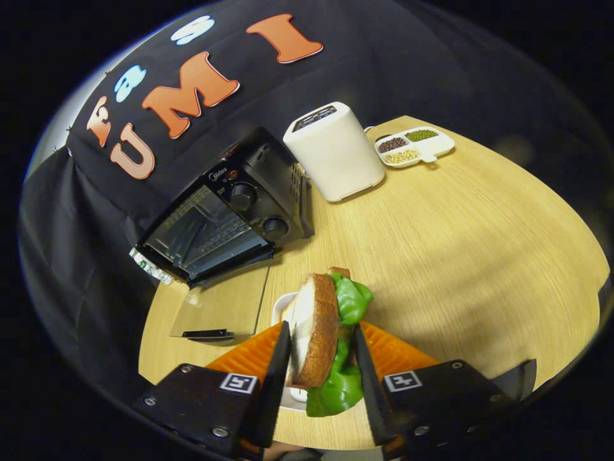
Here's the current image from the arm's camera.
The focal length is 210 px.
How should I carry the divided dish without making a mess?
Keep it level and move it slowly so the small beans and grains don't spill or mix.
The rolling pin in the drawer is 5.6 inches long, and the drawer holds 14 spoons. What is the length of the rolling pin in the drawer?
The rolling pin is 5.6 inches long.
Checking: how far is the white slot toaster at pixel column 335, row 150 from my camera right now? Reply in plain English.
Measured from the camera, the white slot toaster at pixel column 335, row 150 is 283 millimeters away.
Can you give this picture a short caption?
Robot gripper making a sandwich
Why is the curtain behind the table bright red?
The curtain isn't red; it's black.
Which of the wooden table at pixel column 483, row 256 and the point at column 229, row 190 is at the greater distance from the camera? Reply in plain English.
In this photo, of the wooden table at pixel column 483, row 256 and the point at column 229, row 190, the more distant one is the point at column 229, row 190.
